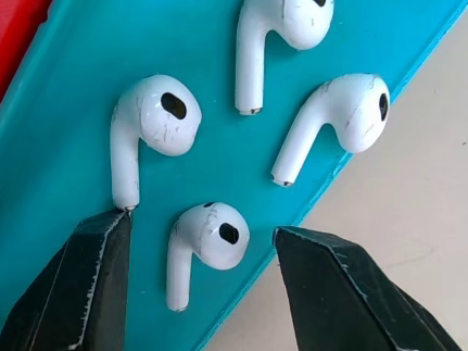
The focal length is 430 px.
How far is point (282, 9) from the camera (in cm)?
8.0
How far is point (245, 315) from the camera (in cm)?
11.4
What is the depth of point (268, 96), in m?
0.10
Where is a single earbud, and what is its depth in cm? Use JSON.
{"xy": [201, 246], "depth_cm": 9.5}
